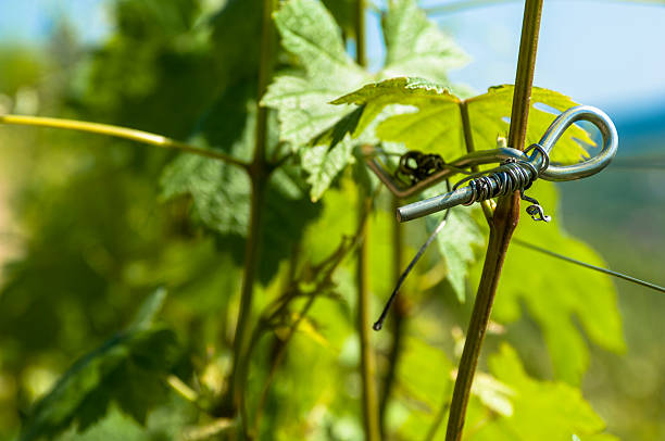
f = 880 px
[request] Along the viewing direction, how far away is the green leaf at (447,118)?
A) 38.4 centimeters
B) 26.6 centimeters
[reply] A
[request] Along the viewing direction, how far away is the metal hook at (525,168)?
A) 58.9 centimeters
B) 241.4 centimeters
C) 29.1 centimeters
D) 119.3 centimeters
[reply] C
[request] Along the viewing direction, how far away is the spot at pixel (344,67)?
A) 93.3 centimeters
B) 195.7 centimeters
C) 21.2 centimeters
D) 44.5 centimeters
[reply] D
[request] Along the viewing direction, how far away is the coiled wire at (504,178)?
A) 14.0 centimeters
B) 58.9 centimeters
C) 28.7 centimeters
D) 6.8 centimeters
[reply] C
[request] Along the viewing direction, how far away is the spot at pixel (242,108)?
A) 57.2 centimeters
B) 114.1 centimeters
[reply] A
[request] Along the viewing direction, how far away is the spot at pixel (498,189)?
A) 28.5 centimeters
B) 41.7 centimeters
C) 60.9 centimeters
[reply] A
